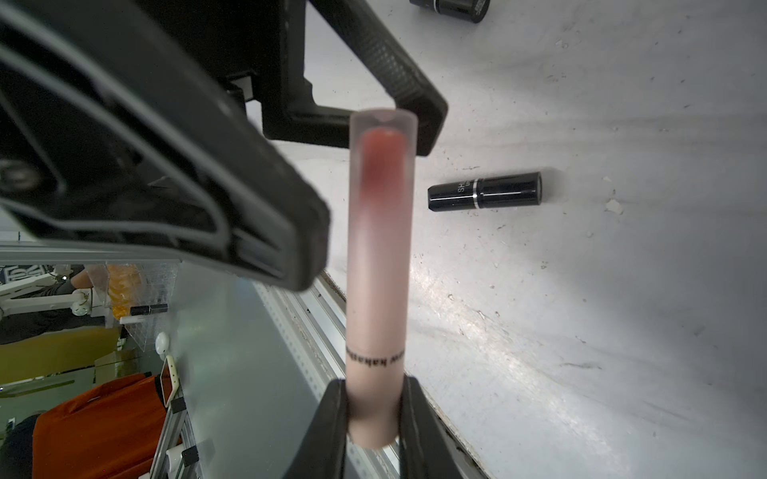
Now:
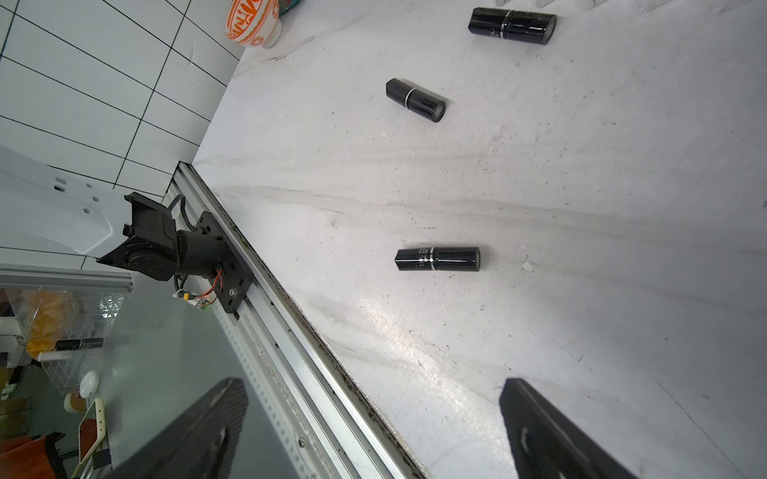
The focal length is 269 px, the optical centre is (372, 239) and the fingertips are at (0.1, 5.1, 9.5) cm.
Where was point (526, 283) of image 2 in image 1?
[612, 229]
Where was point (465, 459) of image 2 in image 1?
[520, 443]
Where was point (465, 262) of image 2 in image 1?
[521, 194]
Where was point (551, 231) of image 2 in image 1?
[657, 151]
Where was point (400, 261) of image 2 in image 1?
[433, 200]
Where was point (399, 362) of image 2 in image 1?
[437, 330]
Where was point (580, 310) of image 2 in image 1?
[694, 261]
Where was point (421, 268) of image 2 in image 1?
[460, 206]
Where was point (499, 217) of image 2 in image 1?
[571, 141]
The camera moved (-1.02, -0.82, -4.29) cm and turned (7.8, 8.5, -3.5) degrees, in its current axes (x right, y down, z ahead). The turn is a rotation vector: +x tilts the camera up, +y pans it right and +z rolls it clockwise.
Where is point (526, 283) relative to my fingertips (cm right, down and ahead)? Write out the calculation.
In image 1: (612, 229)
Lens distortion: small
With the camera's turn undone = (612, 229) rotated by (-7.8, -8.5, 3.5) degrees = (549, 277)
Disparity in x = 549 − 526 = 23 px
Pixels from centre = 549 − 372 = 177 px
Depth = (focal length × move right − pixels from centre × move ahead) ÷ disparity = (269 × (-1.02) − 177 × (-4.29)) ÷ 23 = (-274.38 − (-759.33)) ÷ 23 = 484.95 ÷ 23 = 21.1 cm
Right of the camera ≈ 12.1 cm
Down from the camera ≈ 3.2 cm
Offset = (right, down, depth) − fingertips = (12.1, 3.2, 21.1) − (0.1, 5.1, 9.5) = (12.0, -1.9, 11.6) cm
If I closed now, would that point be between the fingertips? no
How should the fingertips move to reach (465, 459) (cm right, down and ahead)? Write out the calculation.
In image 1: (520, 443)
Lens distortion: small
With the camera's turn undone = (520, 443) rotated by (-7.8, -8.5, 3.5) degrees = (472, 499)
Disparity in y = 499 − 459 = 40 px
Pixels from centre = 499 − 239 = 260 px
Depth = (focal length × move down − pixels from centre × move ahead) ÷ disparity = (269 × (-0.82) − 260 × (-4.29)) ÷ 40 = (-220.58 − (-1115.4)) ÷ 40 = 894.82 ÷ 40 = 22.4 cm
Right of the camera ≈ 7.8 cm
Down from the camera ≈ 17.1 cm
Offset = (right, down, depth) − fingertips = (7.8, 17.1, 22.4) − (0.1, 5.1, 9.5) = (7.7, 12.0, 12.9) cm
If I closed now, would that point be between the fingertips? no
